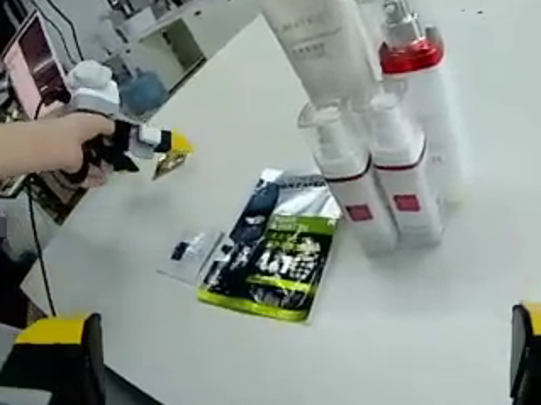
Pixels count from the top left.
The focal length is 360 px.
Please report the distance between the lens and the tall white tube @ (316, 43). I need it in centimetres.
Roughly 20cm
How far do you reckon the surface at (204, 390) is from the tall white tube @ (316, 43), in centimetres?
Roughly 25cm
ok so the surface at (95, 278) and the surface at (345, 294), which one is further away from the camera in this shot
The surface at (95, 278)
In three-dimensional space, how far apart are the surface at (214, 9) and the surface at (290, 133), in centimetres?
Roughly 264cm
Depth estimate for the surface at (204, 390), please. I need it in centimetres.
Roughly 24cm
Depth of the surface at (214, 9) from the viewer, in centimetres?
Roughly 257cm
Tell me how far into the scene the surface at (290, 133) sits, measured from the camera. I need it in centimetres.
Roughly 43cm
